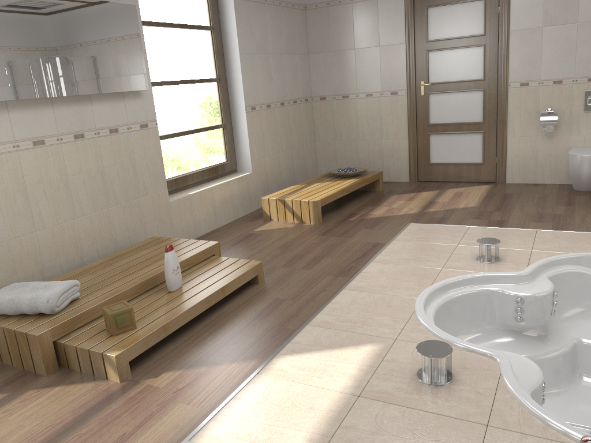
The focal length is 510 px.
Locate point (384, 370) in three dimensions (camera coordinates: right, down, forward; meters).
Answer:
(0.39, 0.66, 2.27)

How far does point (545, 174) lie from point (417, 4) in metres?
2.28

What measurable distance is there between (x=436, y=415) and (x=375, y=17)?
4894 millimetres

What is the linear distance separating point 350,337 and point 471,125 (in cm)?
382

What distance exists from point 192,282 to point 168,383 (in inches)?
34.8

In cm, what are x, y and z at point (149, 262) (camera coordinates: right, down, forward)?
(-95, 26, 332)

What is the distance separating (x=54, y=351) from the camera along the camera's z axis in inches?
98.4

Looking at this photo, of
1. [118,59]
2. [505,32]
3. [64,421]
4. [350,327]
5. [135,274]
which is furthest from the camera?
[505,32]

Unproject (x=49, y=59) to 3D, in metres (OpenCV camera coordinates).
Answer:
(-1.50, -0.99, 3.12)

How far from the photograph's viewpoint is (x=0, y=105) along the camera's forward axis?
2.95 metres

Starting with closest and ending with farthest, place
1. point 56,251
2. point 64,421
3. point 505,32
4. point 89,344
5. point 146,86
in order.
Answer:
point 64,421
point 89,344
point 56,251
point 146,86
point 505,32

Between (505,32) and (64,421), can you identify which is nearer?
(64,421)

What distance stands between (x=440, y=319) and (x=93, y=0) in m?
3.01

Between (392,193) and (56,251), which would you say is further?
(392,193)

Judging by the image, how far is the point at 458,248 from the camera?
146 inches

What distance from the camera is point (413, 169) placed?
6.02 metres

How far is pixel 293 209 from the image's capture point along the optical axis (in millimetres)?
4749

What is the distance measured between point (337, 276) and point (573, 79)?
3435mm

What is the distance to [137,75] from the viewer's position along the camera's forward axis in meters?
3.75

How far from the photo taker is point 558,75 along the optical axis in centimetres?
508

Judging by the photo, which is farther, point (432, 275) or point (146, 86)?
point (146, 86)

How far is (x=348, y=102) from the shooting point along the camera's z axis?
619cm

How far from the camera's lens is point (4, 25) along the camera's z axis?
287 cm
